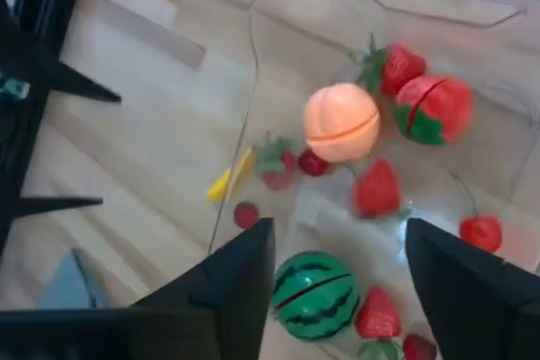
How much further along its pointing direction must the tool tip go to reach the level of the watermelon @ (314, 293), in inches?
Around 3.5 in forward.

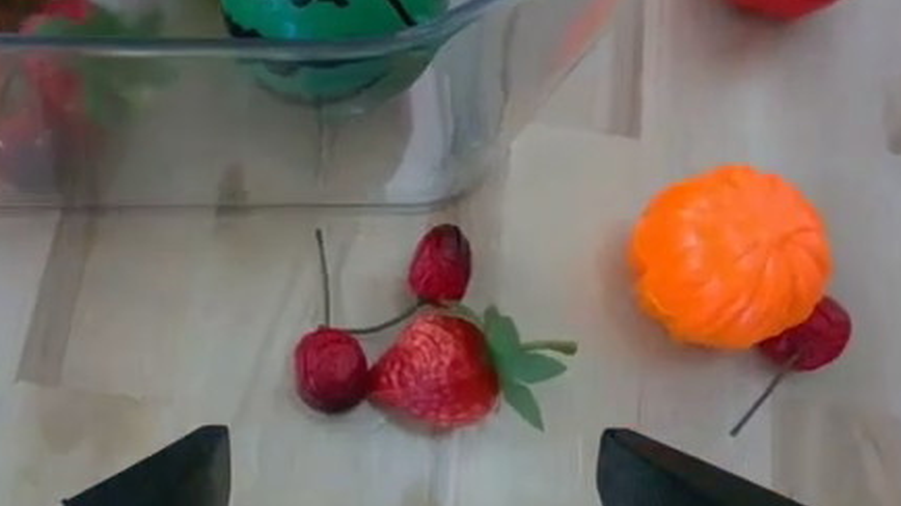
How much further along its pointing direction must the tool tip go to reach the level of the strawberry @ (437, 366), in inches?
Around 2.4 in forward.

